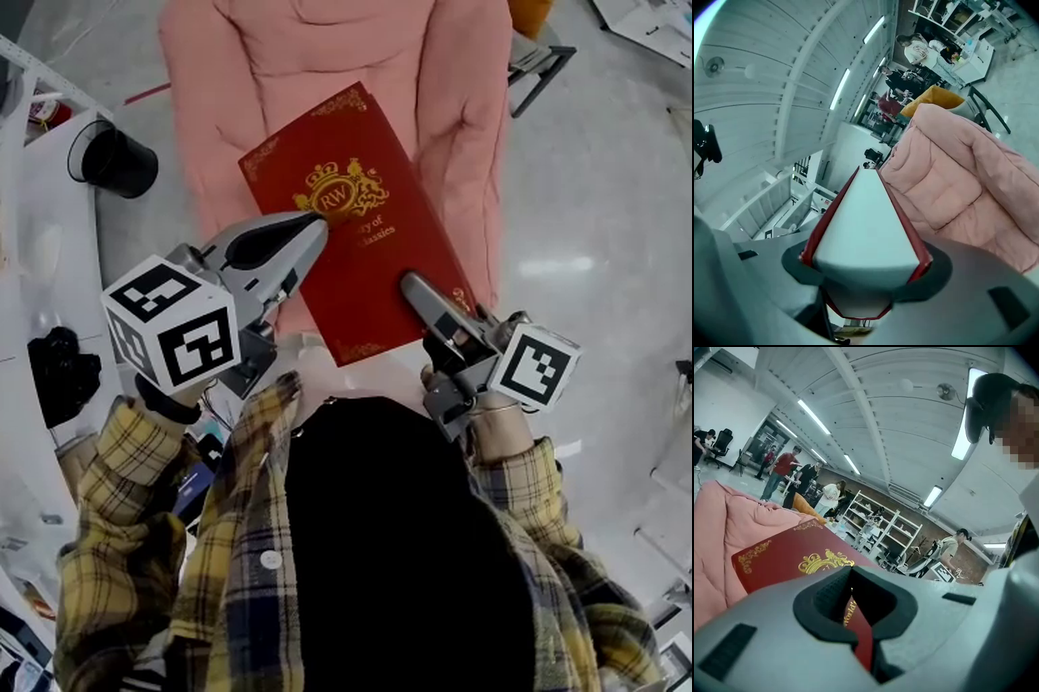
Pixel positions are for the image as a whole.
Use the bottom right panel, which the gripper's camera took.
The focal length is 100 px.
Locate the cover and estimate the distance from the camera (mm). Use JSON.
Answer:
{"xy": [785, 556], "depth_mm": 125}

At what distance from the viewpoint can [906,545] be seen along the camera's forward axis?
3.713 metres

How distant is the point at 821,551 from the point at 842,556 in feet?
0.133

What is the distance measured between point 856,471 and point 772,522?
166.58 inches

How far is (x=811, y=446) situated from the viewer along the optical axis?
12.541ft

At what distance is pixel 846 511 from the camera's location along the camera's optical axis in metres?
4.559

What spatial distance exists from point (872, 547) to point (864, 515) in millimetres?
1368

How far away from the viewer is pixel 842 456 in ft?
12.912

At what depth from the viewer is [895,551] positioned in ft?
11.823

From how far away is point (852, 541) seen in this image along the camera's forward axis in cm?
374.8

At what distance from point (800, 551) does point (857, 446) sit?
3744mm

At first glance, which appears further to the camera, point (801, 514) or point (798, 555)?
point (801, 514)

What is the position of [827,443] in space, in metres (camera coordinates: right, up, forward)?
(-1.509, 3.192, 3.389)

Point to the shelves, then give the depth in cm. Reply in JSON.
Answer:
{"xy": [860, 518], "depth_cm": 443.3}

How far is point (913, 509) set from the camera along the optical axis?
428.9cm

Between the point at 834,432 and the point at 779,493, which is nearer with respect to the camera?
the point at 834,432

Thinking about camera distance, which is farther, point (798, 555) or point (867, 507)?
point (867, 507)

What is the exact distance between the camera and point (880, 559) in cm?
369.2

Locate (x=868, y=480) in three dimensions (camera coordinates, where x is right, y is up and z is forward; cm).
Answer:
(11.1, 193.1, 488.5)
